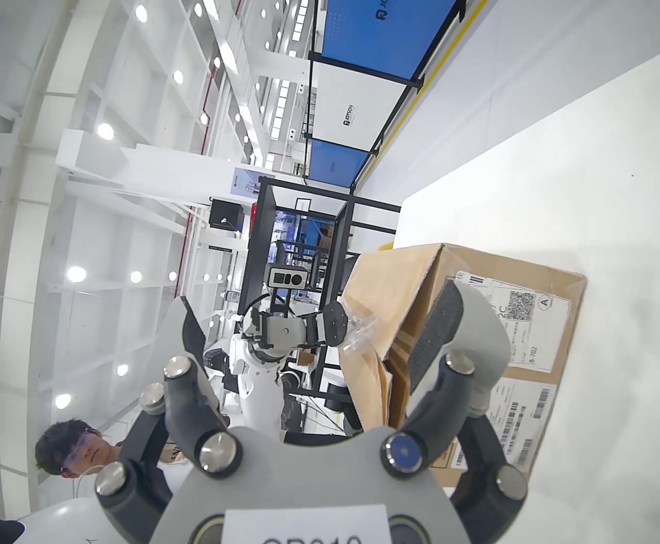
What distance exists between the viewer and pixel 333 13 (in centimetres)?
172.2

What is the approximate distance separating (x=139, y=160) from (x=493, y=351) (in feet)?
14.988

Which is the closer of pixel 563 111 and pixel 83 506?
pixel 563 111

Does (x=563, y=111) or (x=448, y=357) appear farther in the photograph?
(x=563, y=111)

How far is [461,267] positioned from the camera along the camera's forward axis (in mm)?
218

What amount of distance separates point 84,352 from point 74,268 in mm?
1316

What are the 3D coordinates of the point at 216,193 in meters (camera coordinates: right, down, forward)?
(-1.581, -1.124, 3.617)

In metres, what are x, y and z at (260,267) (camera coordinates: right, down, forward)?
(-0.269, -0.014, 1.048)

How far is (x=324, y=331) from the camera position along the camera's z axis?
0.341 metres

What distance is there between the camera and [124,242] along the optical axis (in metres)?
4.158

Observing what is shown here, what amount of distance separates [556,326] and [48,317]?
4869 mm

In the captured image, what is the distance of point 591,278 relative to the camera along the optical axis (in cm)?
22.7

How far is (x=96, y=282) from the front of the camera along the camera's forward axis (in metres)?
3.780

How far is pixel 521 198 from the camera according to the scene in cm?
32.5

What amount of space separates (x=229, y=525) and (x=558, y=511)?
32.9 centimetres

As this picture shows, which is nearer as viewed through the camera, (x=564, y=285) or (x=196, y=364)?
(x=196, y=364)

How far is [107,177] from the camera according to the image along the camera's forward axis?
129.21 inches

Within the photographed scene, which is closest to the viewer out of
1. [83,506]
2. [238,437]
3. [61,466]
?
[238,437]

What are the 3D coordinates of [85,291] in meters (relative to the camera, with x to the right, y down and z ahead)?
(-3.591, 0.289, 3.610)

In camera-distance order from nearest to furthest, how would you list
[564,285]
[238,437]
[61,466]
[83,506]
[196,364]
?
[238,437], [196,364], [564,285], [83,506], [61,466]

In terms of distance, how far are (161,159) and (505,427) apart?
4.436 meters

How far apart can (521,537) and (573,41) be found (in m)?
1.533

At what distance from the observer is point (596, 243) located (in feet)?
0.738
